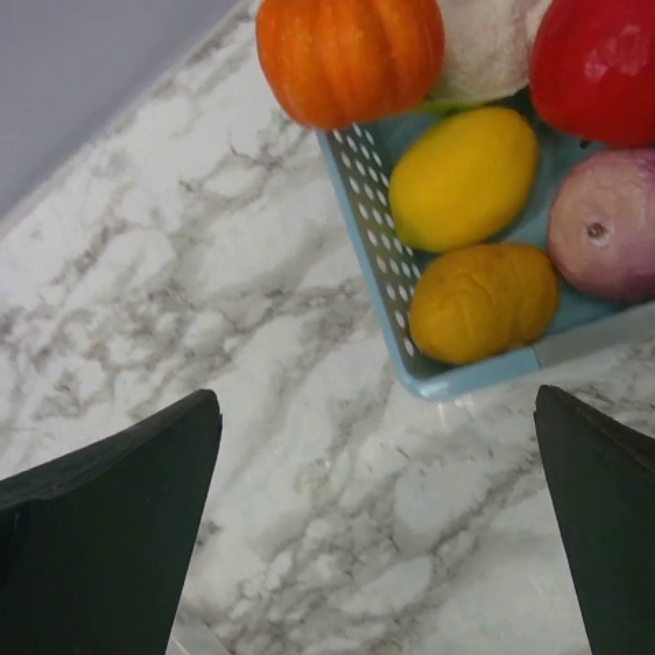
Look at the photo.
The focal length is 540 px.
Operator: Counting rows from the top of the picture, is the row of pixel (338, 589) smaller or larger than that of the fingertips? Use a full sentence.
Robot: The row number is larger for pixel (338, 589).
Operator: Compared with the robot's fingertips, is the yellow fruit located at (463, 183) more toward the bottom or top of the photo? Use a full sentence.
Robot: The yellow fruit located at (463, 183) is nearer the top of the photo than the robot's fingertips.
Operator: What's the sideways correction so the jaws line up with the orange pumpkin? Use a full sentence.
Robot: Compared with the fingertips, the orange pumpkin sits off to the side by 1.4 centimetres to the left.
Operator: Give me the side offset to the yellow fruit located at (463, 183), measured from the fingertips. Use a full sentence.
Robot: Centering the tool tip on the yellow fruit located at (463, 183) calls for a sideways translation of 4.0 centimetres to the right.
